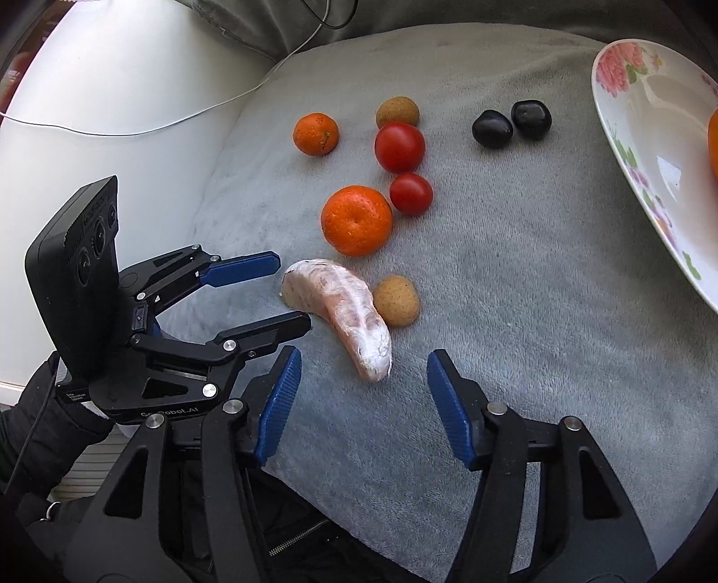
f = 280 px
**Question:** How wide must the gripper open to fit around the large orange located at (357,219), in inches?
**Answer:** Looks like 1.6 in.

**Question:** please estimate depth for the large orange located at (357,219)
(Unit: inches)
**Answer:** The camera is 5.7 in from the large orange located at (357,219).

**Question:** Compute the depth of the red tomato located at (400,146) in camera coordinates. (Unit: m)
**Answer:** Approximately 0.146 m.

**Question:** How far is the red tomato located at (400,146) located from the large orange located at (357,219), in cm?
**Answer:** The distance is about 5.1 cm.

